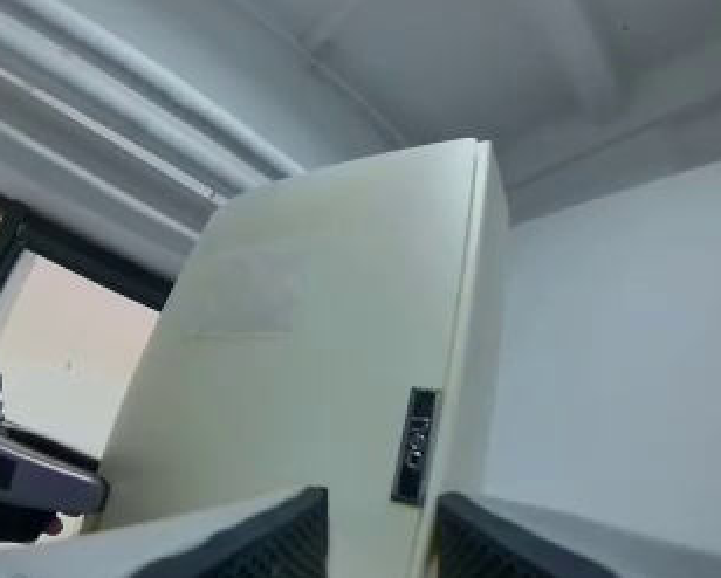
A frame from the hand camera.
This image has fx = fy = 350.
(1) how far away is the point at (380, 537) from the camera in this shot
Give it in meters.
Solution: 0.095 m
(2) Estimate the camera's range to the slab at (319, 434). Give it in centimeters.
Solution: 11.9 cm
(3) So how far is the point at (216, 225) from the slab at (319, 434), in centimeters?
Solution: 17.2 cm
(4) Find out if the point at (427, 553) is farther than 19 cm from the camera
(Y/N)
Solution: N
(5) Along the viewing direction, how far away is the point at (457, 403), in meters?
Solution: 0.109 m
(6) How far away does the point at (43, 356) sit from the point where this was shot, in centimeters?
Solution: 112.2 cm
